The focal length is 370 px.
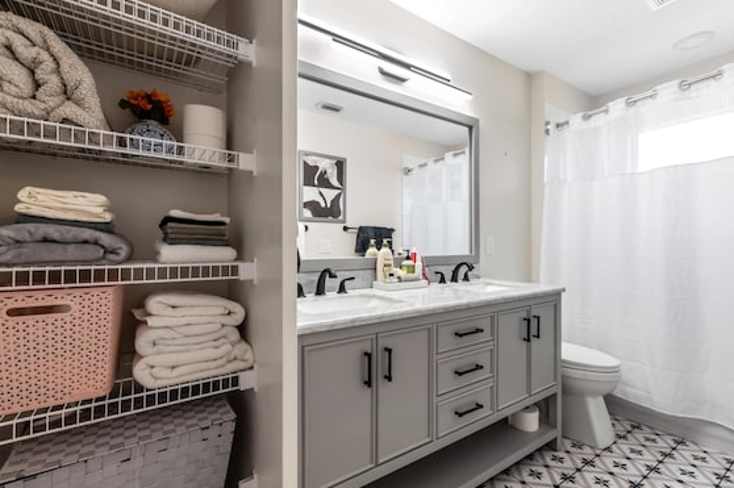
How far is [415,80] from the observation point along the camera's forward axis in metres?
1.99

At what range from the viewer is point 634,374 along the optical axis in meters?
2.17

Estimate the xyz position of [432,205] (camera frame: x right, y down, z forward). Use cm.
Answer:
(38, -22, 214)

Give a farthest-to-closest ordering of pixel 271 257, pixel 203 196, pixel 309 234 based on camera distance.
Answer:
pixel 309 234 → pixel 203 196 → pixel 271 257

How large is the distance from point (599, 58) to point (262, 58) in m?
2.35

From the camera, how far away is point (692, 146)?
1.95 metres

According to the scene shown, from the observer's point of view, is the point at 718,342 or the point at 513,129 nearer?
the point at 718,342

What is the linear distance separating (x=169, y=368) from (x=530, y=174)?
2552mm

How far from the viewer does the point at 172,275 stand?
1.25 m

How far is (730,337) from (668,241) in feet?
1.85

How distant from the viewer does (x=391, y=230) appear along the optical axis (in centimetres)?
197

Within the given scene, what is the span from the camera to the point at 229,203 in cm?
138

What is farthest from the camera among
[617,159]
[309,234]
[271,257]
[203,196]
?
[617,159]

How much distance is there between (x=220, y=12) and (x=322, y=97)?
51 centimetres

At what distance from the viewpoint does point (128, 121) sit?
4.01ft

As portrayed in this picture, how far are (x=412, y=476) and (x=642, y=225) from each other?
1930mm

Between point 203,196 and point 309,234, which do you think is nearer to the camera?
point 203,196

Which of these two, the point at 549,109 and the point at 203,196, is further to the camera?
the point at 549,109

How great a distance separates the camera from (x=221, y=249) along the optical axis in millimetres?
1126

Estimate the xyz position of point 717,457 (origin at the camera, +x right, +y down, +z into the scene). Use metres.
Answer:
(1.84, 1.11, 1.85)

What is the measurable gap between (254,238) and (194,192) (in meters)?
0.37

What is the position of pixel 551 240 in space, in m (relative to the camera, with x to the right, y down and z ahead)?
(1.32, -0.03, 2.57)

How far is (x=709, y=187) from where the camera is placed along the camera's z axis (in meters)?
1.89
